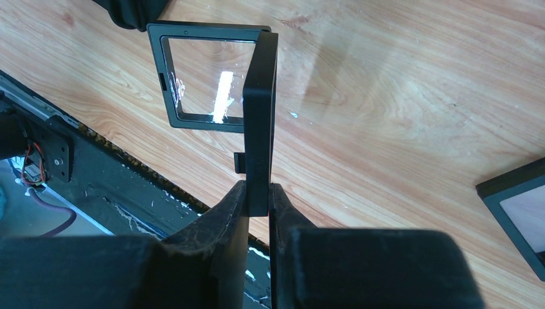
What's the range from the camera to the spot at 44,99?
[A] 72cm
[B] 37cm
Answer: B
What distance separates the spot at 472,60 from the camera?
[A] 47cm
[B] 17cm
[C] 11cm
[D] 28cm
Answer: B
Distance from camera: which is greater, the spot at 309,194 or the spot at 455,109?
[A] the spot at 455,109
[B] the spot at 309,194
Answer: B
